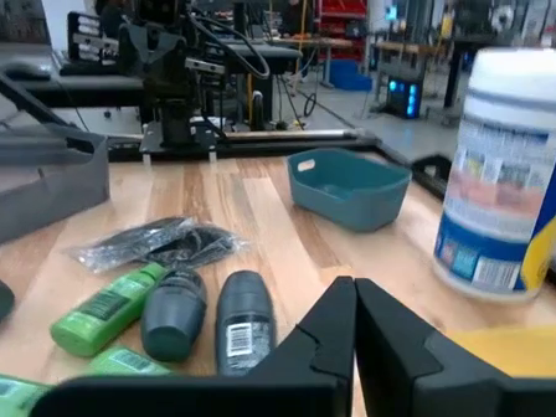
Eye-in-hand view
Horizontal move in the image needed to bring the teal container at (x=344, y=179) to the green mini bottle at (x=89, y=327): left.
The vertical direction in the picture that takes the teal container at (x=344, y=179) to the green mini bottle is down.
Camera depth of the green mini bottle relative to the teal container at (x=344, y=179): closer.
